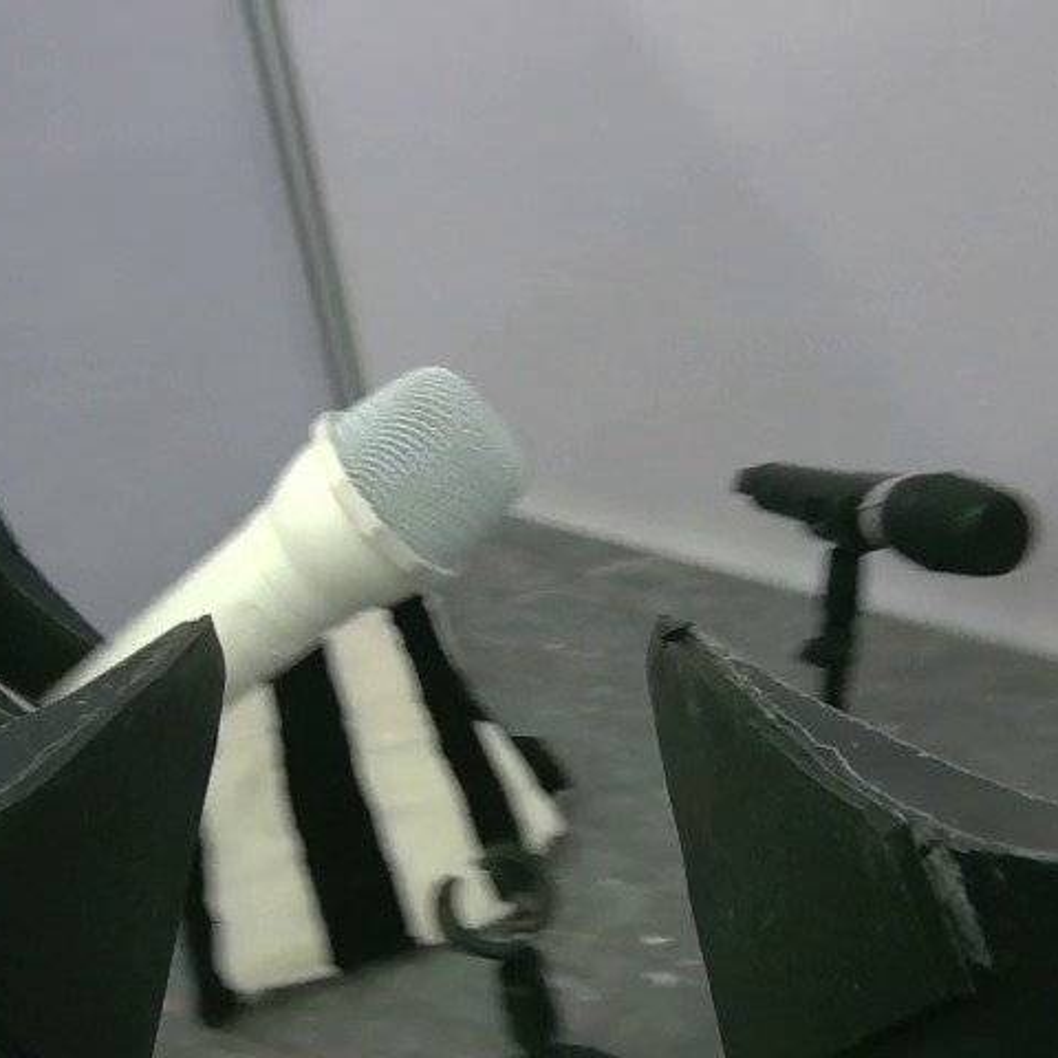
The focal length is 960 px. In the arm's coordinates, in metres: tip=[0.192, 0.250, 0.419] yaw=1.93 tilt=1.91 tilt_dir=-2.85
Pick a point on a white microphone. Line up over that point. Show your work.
White microphone: pixel (400, 486)
Spot straight below the gripper: below the image
Offset right in the image ≈ -0.009 m
Offset up in the image ≈ 0.066 m
Image right, in the arm's axes = (cos(yaw), sin(yaw)) = (cos(1.93), sin(1.93)) = (-0.352, 0.936)
Image up, in the arm's axes = (-sin(yaw), cos(yaw)) = (-0.936, -0.352)
Move = offset right * image right + offset up * image up = -0.009 * (-0.352, 0.936) + 0.066 * (-0.936, -0.352) = (-0.059, -0.032) m
Goal = tip + move = (0.192, 0.250) + (-0.059, -0.032) = (0.133, 0.218) m
Distance to move = sqrt((-0.059)^2 + (-0.032)^2) = 0.067 m
Lined up before moving (within 0.02 m)? 0.067 >= 0.02, so no
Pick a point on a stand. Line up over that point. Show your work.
Stand: pixel (829, 649)
Spot straight below the gripper: below the image
Offset right in the image ≈ 0.167 m
Offset up in the image ≈ 0.298 m
Image right, in the arm's axes = (cos(yaw), sin(yaw)) = (cos(1.93), sin(1.93)) = (-0.352, 0.936)
Image up, in the arm's axes = (-sin(yaw), cos(yaw)) = (-0.936, -0.352)
Move = offset right * image right + offset up * image up = 0.167 * (-0.352, 0.936) + 0.298 * (-0.936, -0.352) = (-0.338, 0.051) m
Goal = tip + move = (0.192, 0.250) + (-0.338, 0.051) = (-0.146, 0.301) m
Distance to move = sqrt((-0.338)^2 + 0.051^2) = 0.342 m
Lined up before moving (within 0.02 m)? 0.342 >= 0.02, so no
